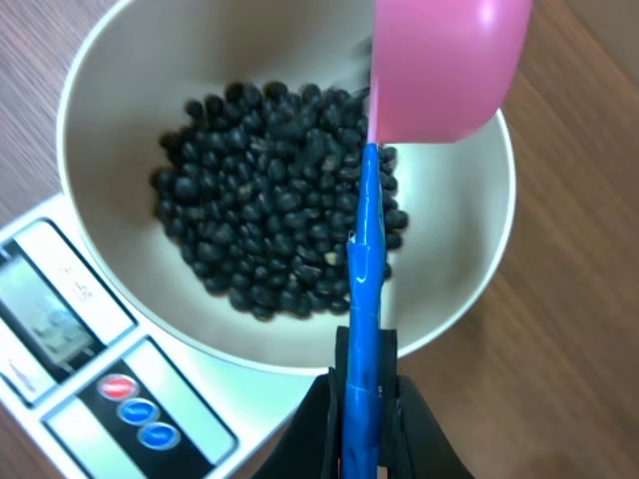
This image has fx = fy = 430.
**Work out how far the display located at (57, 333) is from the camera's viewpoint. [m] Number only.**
0.192

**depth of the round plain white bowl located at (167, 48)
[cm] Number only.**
17.5

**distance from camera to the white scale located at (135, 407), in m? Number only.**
0.193

